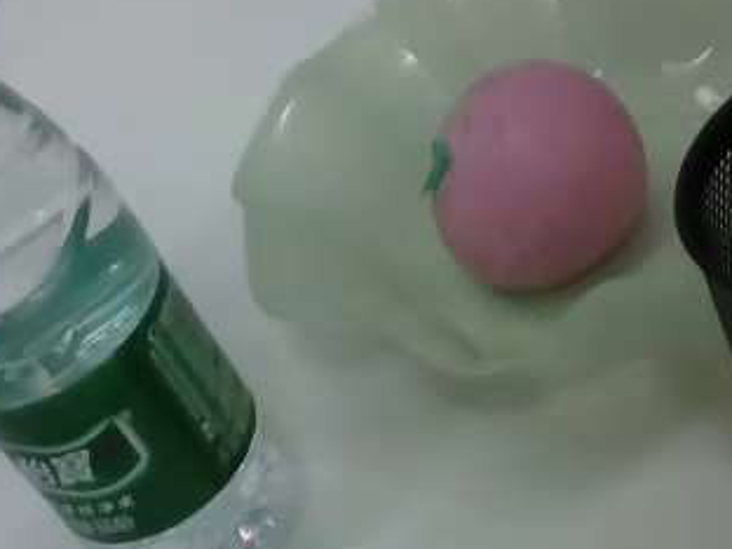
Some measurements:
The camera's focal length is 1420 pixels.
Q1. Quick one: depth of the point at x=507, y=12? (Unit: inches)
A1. Roughly 19.5 inches.

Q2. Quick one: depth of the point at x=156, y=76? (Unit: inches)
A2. Roughly 25.7 inches.

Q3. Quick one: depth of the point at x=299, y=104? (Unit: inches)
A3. Roughly 18.5 inches.

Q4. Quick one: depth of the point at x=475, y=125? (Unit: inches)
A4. Roughly 16.0 inches.

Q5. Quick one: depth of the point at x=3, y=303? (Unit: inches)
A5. Roughly 11.9 inches.

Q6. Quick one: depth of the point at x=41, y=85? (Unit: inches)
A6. Roughly 27.5 inches.

